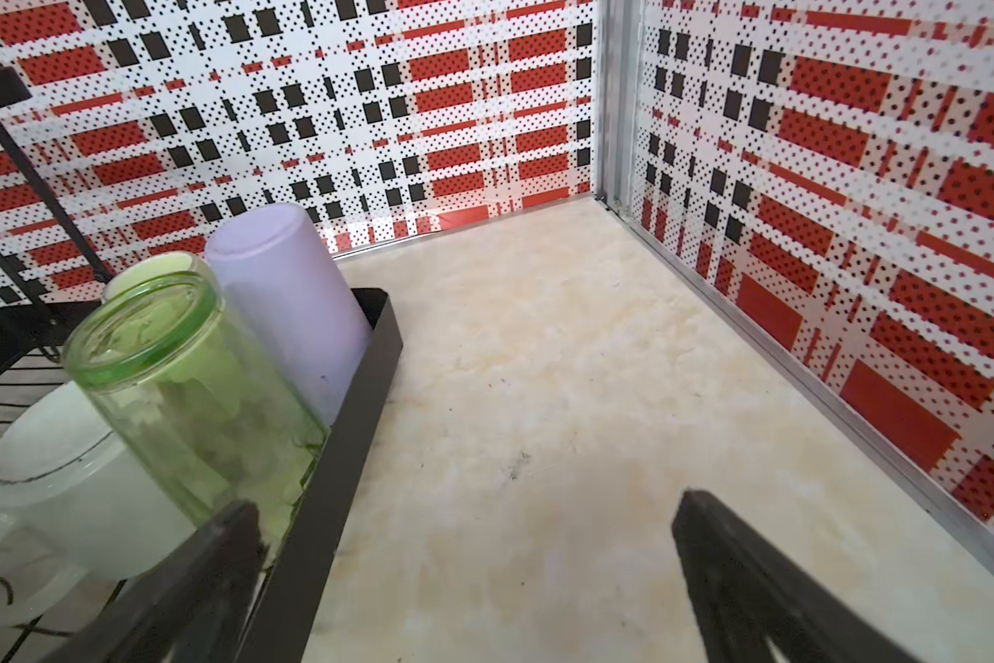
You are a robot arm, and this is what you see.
The white mug at [69, 485] — depth? Reply in plain English.
Maybe 21.0 cm.
I need the approach-axis distance from the fingertips to the lilac tumbler. Reply in plain English.
Roughly 16.6 cm ahead of the tips.
Before grasping the lilac tumbler, does the gripper need to go left?
yep
Camera view: the white mug at [69, 485] left or right of the gripper? Reply in plain English.
For the white mug at [69, 485], it's left.
